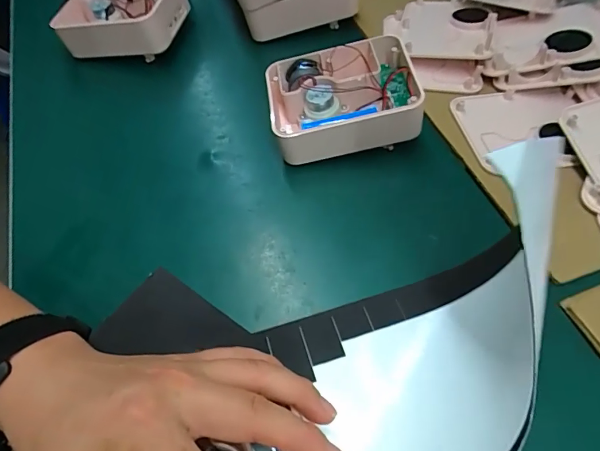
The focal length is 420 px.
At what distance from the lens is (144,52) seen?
0.444m

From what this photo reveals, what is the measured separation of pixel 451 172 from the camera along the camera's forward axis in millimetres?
373

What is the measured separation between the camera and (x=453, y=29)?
0.449 metres

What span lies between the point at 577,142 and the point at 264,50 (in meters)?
0.318

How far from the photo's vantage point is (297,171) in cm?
38.3

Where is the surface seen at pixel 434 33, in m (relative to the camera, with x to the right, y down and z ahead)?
(0.147, -0.211, 0.462)

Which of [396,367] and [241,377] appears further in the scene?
[396,367]

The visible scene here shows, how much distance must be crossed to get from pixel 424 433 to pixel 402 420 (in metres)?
0.015

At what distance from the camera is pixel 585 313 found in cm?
28.7

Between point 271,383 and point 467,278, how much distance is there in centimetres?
16.3

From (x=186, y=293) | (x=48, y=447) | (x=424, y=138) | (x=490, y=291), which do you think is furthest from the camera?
(x=424, y=138)

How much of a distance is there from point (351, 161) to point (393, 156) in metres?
0.038

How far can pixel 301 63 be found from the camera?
38.6 centimetres

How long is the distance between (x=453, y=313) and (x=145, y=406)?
0.673ft

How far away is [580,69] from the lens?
0.391 m

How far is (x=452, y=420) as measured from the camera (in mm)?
269

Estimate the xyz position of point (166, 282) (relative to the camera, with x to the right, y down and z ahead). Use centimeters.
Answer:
(-10.4, 4.4, 32.7)

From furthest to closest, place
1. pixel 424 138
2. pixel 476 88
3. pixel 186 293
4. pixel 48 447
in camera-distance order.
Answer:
pixel 476 88, pixel 424 138, pixel 186 293, pixel 48 447

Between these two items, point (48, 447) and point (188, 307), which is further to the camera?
point (188, 307)

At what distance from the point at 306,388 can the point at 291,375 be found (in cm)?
1.0

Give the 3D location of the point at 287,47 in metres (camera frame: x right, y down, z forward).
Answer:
(-0.014, -0.203, 0.481)

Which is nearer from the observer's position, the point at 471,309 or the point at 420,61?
the point at 471,309

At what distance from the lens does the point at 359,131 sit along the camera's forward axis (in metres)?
0.348
